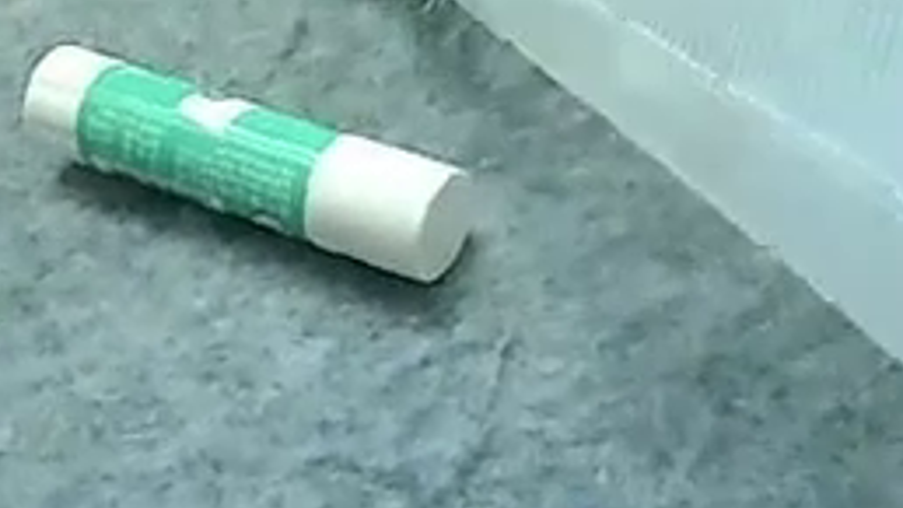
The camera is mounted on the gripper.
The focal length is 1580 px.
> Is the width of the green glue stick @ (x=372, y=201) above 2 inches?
no
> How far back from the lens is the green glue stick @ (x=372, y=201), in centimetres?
26.0 centimetres
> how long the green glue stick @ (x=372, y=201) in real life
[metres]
0.083 metres
